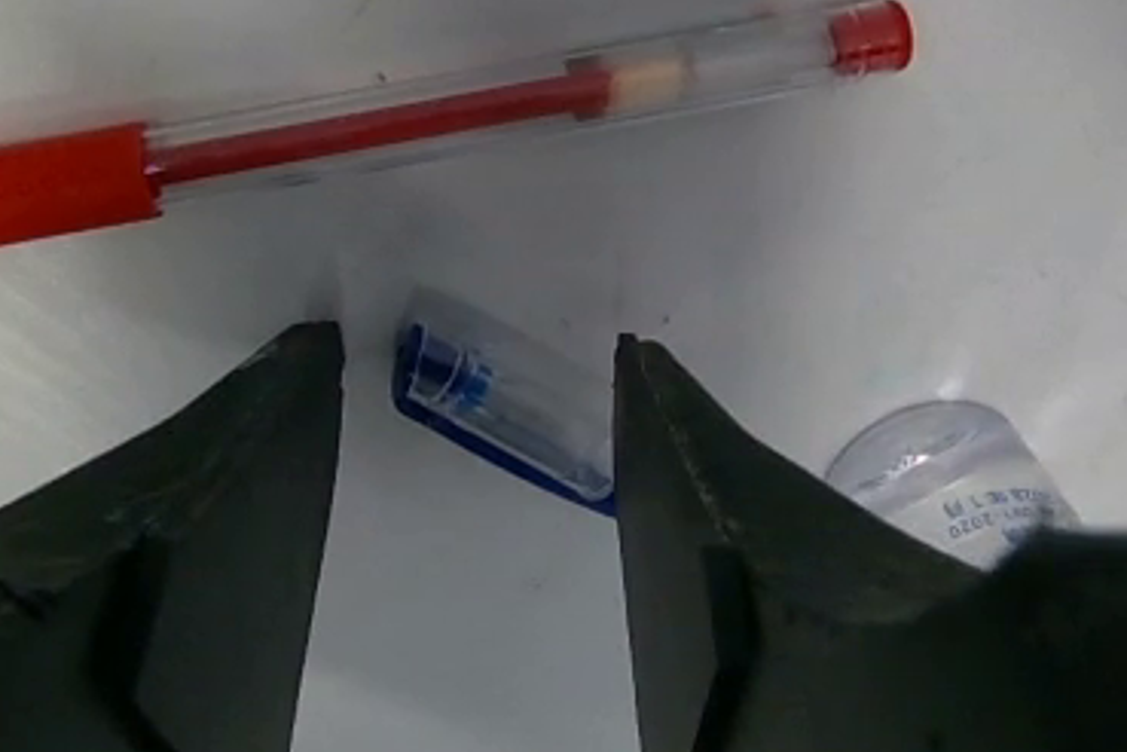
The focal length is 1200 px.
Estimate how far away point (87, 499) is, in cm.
8.9
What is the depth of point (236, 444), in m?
0.102
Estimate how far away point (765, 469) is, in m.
0.097
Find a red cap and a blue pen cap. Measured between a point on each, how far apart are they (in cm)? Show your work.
Red cap: pixel (871, 35), depth ≈ 13.4 cm
Blue pen cap: pixel (477, 380), depth ≈ 15.3 cm
Offset across the image ≈ 6.1 cm
Depth offset = 15.3 - 13.4 = 1.9 cm
Total distance = √(offset across the image² + depth offset²) = √(6.1² + 1.9²) = 6.4 cm
